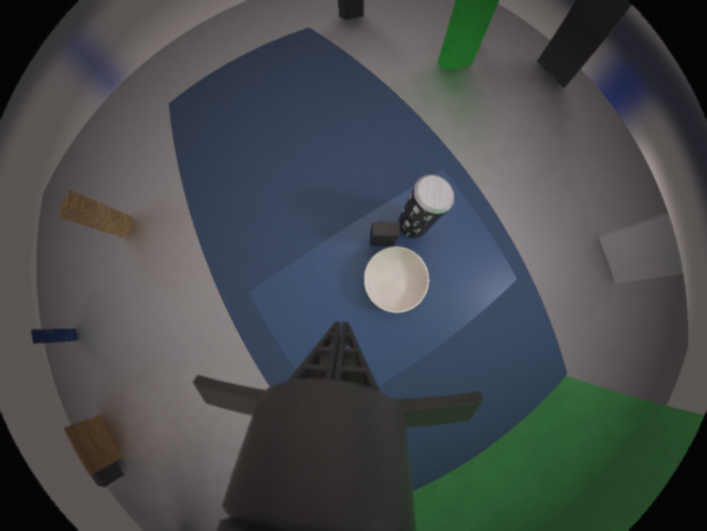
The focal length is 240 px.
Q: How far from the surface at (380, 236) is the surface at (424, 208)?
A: 8 centimetres
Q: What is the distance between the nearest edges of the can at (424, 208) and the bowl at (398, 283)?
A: 3 centimetres
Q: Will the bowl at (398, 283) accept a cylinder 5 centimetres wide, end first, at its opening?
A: Yes
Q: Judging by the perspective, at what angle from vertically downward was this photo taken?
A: 8 degrees
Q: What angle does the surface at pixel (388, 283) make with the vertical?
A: 90 degrees
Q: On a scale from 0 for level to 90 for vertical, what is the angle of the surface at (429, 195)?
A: 0 degrees
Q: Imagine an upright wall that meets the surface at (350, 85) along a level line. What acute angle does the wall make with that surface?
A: 90 degrees
